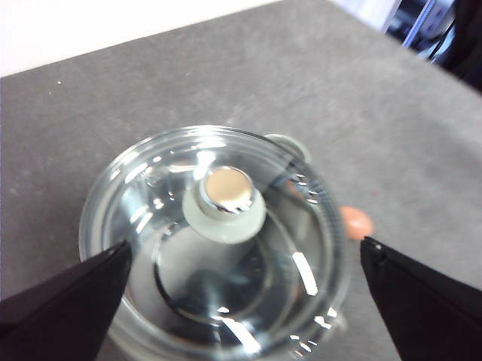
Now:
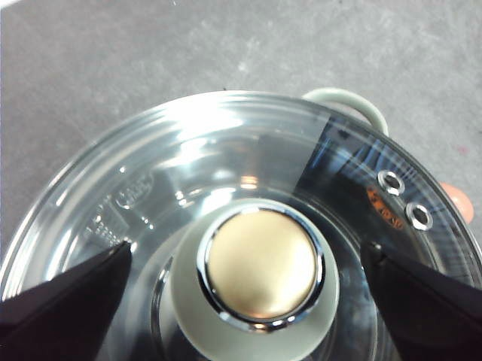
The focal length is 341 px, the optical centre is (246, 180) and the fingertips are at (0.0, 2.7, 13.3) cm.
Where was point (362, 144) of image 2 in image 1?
[287, 161]
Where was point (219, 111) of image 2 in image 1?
[211, 136]
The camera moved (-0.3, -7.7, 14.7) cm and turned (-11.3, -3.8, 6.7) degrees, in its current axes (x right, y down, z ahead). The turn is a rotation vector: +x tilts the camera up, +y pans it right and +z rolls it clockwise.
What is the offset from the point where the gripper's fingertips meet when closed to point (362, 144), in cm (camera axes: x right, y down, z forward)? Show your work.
Same point in image 1: (287, 161)
Lens distortion: small
Without the rotation = (287, 161) rotated by (11.3, 3.8, -6.7) degrees = (305, 85)
Parallax in y = 85 - 144 = -59 px
Pixels from centre = 85 - 180 = -95 px
Depth = (focal length · move down - pixels from centre · move ahead) / parallax = (341 · (-7.7) - (-95) · 14.7) / (-59) = (-2625.7 - (-1396.5)) / (-59) = -1229.2 / (-59) = 20.8 cm
Right of the camera = (x - centre x) · depth / focal length = (362 - 246) · 20.8 / 341 = 7.1 cm
Down from the camera = (y - centre y) · depth / focal length = (144 - 180) · 20.8 / 341 = -2.2 cm
From the fingertips = (right, down, depth) - fingertips = (7.1, -2.2, 20.8) - (0.0, 2.7, 13.3) = (7.1, -4.9, 7.5) cm
Would closing now pinch that exact spot? no
